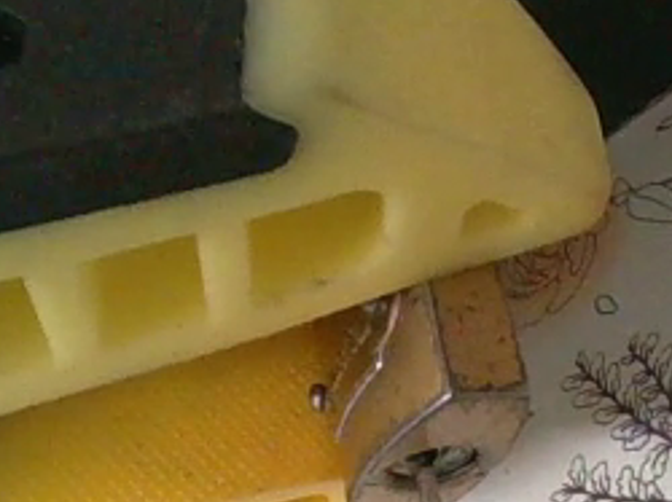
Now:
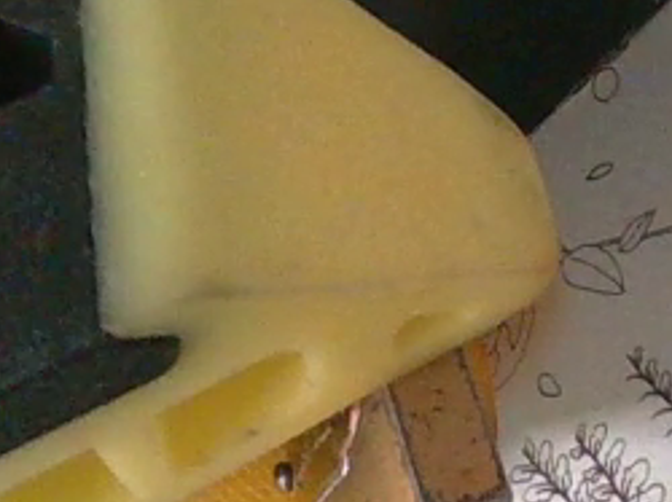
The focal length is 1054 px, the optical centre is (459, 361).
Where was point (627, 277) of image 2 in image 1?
out of view
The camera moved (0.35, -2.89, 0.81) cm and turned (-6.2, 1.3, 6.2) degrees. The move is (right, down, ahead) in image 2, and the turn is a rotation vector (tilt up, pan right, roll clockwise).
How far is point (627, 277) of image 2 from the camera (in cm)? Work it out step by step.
Match in image 1: out of view, so can't triangulate
Depth ≈ 13.3 cm
